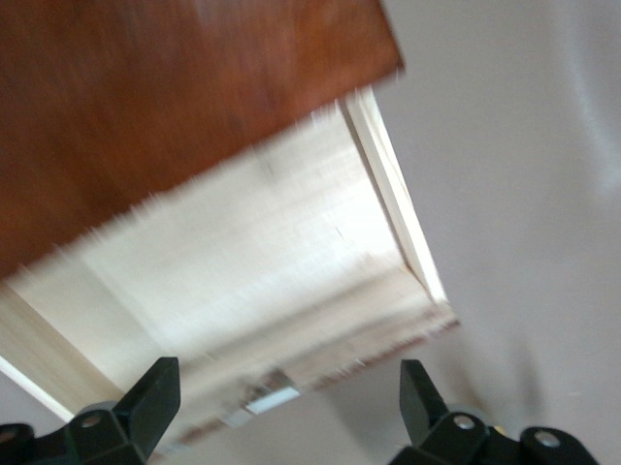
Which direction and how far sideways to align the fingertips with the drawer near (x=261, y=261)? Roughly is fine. From here, 4 centimeters to the left.
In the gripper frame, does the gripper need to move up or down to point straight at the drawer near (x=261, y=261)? The gripper should go up.
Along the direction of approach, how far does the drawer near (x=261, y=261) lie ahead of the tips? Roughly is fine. 21 centimeters or so.
